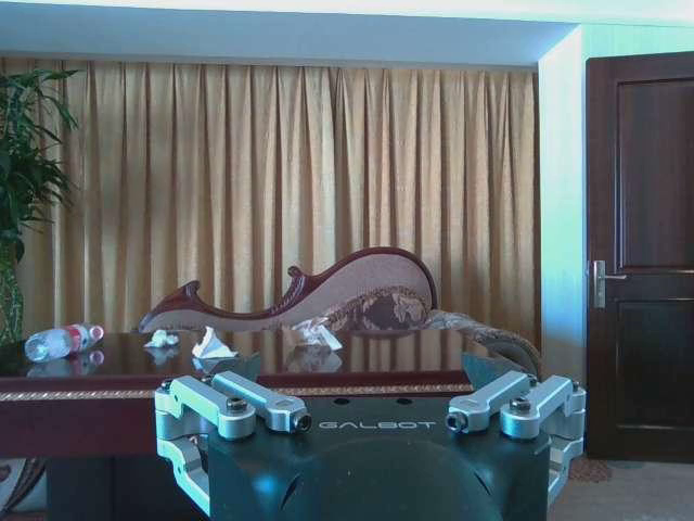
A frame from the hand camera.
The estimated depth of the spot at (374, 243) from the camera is 300 cm.
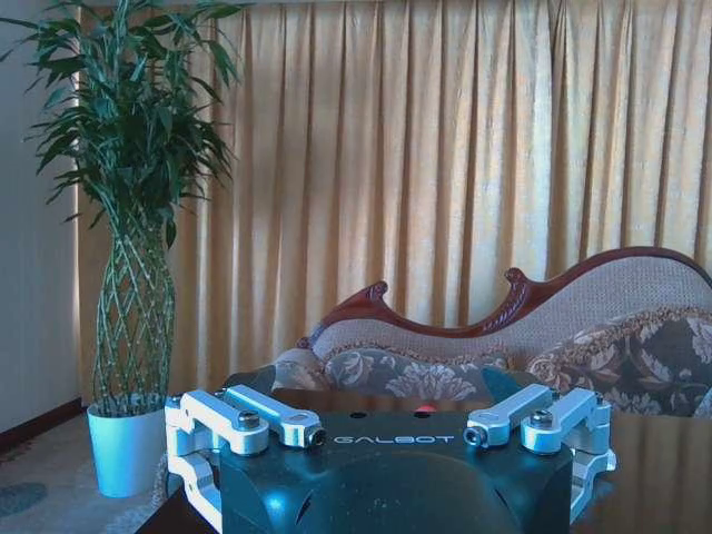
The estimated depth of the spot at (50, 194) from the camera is 225 cm.
